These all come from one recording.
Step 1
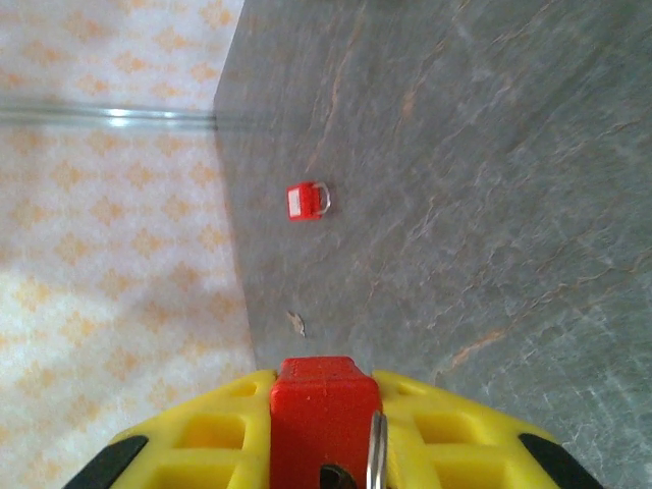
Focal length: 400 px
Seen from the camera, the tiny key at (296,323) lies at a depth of 51.5 cm.
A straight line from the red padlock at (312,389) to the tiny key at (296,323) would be 45.4 cm long.
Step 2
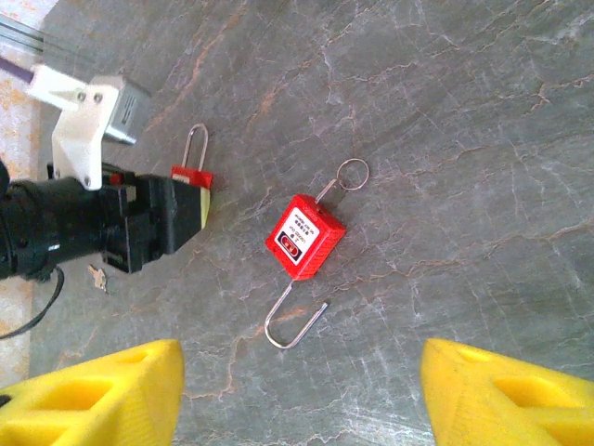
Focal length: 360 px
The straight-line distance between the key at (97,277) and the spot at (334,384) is 35.1 cm.
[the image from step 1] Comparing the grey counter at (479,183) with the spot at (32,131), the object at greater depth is the spot at (32,131).
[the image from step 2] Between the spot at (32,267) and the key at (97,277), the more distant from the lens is the key at (97,277).
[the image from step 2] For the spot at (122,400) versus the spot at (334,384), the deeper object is the spot at (334,384).
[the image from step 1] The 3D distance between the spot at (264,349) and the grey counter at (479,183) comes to 51.8 cm.
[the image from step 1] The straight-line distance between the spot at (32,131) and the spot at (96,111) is 11.5 cm.
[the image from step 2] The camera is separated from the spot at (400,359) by 21.4 cm.
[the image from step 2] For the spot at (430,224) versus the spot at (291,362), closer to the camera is the spot at (430,224).
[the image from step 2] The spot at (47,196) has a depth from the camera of 21.9 cm.
